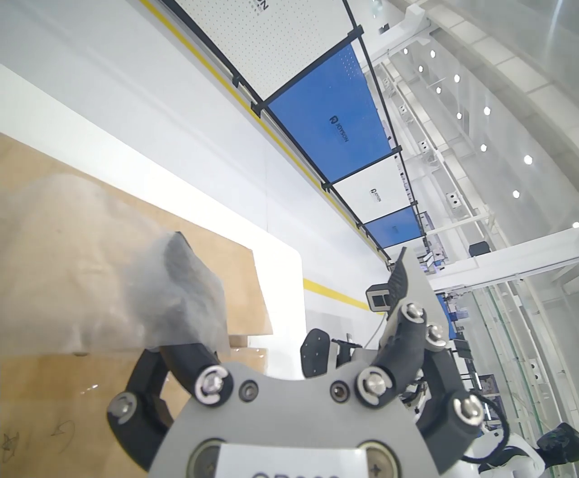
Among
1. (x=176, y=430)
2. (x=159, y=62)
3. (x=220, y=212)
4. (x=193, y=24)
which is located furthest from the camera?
(x=193, y=24)

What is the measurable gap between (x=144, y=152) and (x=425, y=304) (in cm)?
136.8

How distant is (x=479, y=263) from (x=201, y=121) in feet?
17.915

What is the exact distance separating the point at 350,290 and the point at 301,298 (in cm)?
237.6

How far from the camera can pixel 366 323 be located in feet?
9.825

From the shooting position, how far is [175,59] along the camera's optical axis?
4.883 feet

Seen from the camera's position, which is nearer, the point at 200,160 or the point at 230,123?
the point at 200,160

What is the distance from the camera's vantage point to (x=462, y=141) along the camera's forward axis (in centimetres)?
498.1

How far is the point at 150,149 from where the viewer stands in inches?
43.87

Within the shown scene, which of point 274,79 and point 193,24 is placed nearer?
point 193,24

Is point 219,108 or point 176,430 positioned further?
point 219,108

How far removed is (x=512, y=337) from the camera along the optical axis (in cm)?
470.3

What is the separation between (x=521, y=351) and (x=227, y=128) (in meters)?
7.413

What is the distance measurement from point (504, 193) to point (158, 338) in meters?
6.502

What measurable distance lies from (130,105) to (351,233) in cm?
344.5

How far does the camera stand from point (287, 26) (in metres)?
1.695

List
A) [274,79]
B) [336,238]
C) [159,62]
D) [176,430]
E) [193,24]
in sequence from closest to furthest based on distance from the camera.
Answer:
[176,430] < [159,62] < [193,24] < [274,79] < [336,238]

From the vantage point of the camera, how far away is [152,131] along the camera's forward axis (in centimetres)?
115.4

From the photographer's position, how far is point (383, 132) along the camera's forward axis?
262.6 centimetres

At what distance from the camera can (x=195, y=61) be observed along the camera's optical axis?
1.684m

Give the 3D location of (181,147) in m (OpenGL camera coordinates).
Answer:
(-0.689, 0.559, -1.297)

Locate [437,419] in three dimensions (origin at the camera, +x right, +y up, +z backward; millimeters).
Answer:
(45, -56, -62)

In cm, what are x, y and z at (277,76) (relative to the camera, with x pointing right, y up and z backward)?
(-16.2, 156.5, -203.2)
